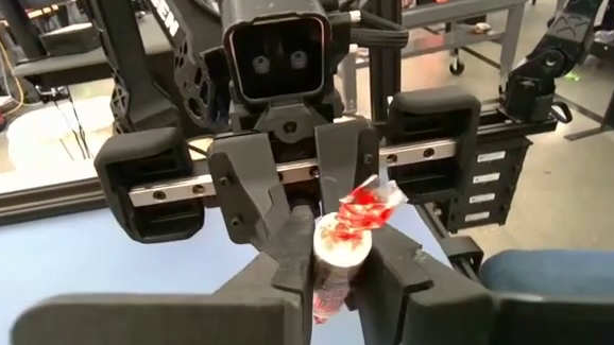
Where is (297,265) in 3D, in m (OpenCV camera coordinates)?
(-0.002, 0.018, 0.068)

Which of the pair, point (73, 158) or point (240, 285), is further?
point (73, 158)

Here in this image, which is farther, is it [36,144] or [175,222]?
[36,144]

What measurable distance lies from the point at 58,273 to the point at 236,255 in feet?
0.755

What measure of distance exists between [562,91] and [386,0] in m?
2.527

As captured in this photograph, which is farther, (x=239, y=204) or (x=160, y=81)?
(x=160, y=81)

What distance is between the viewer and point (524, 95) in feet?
1.750

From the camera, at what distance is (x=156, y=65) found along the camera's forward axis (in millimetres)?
474

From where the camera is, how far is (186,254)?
0.428 m

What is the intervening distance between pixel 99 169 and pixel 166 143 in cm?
3.2

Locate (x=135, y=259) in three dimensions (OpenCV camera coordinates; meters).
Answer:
(-0.218, 0.111, 0.432)

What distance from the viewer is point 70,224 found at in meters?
0.507

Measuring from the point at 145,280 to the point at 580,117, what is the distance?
99.28 inches

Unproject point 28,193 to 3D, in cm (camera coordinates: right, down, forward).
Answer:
(-46.8, 3.6, 56.1)

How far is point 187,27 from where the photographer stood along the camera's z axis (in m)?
0.262

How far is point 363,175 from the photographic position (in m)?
0.157

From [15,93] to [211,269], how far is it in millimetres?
4524

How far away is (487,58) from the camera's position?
9.446ft

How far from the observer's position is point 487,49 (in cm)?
303.4

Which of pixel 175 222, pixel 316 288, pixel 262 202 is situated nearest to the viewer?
pixel 316 288

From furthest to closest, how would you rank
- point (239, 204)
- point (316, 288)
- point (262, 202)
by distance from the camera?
1. point (239, 204)
2. point (262, 202)
3. point (316, 288)

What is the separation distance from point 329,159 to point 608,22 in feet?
11.322

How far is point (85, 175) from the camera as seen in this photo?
1.968 feet
